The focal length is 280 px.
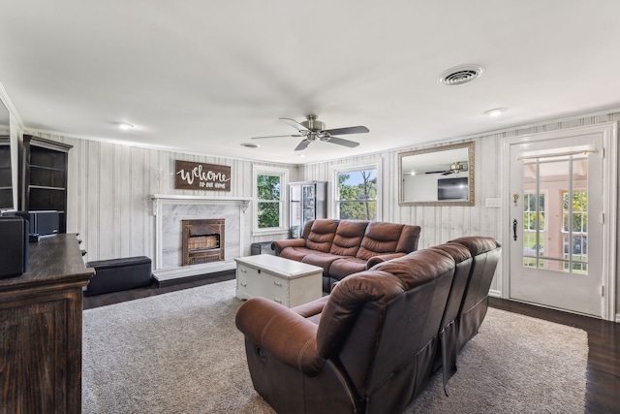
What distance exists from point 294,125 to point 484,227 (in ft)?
9.73

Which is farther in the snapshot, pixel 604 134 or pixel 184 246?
pixel 184 246

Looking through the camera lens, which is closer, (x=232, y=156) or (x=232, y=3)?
(x=232, y=3)

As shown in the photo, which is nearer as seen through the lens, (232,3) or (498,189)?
(232,3)

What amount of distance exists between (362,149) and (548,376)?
376 cm

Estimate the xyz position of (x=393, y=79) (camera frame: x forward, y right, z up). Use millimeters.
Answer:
(2232, 662, 1010)

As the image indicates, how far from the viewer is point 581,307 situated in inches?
126

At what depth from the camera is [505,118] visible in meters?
3.24

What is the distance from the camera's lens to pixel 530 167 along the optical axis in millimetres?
3521

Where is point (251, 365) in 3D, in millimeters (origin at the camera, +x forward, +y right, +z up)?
(1801, -373, -1006)

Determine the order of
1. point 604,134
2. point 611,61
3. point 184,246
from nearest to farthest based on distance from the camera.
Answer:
point 611,61 → point 604,134 → point 184,246

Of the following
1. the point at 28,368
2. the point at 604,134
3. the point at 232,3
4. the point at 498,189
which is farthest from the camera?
the point at 498,189

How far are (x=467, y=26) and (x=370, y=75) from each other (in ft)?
2.35

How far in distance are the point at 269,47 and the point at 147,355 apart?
8.26ft

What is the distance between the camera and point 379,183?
514 cm

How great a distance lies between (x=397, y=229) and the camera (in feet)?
13.1

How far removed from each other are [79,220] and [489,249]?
16.8 feet

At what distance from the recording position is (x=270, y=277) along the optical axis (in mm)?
3193

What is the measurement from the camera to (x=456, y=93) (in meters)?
2.52

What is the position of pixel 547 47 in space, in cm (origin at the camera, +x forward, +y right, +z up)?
(178, 149, 100)

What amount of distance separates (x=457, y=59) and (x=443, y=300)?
1592 mm

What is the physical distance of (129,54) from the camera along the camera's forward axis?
6.13 ft

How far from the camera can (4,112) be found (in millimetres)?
2375
